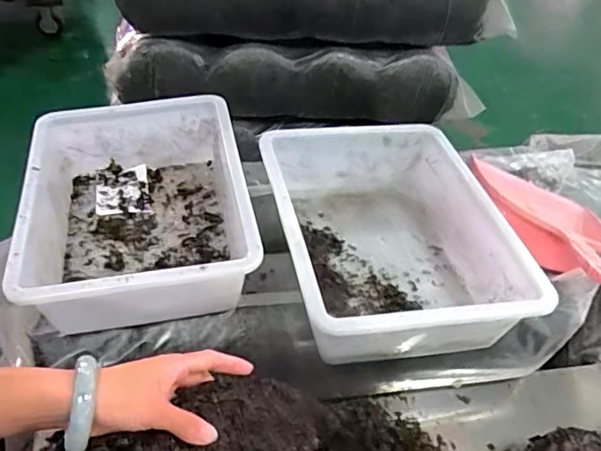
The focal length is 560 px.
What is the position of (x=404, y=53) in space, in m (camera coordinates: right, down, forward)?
(0.247, -0.409, 1.341)

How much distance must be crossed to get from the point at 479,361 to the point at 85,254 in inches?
22.10

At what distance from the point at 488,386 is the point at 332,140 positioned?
0.44 meters

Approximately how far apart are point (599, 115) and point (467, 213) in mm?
2031

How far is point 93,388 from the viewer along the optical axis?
42.4 centimetres

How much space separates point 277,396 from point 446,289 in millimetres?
346

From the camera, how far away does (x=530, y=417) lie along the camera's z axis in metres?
0.94

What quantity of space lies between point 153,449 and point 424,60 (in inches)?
45.52

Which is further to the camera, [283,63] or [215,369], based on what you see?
[283,63]

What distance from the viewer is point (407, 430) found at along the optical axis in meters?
0.82

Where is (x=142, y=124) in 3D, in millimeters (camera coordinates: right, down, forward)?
(-244, -156, 848)

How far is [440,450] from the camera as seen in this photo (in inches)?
31.51

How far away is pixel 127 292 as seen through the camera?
0.60m

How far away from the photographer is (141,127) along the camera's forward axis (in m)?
0.85

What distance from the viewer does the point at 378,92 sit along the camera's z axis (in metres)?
1.42

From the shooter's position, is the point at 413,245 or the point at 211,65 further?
the point at 211,65

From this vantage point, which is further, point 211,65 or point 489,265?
point 211,65

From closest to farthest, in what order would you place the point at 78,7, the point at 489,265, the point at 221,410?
the point at 221,410 → the point at 489,265 → the point at 78,7

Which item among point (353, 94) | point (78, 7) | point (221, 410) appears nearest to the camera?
point (221, 410)

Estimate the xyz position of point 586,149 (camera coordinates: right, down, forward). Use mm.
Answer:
(573, -153, 1158)

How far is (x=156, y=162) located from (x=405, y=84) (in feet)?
2.50

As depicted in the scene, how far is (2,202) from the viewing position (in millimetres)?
2370

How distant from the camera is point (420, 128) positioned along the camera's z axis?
0.85 m
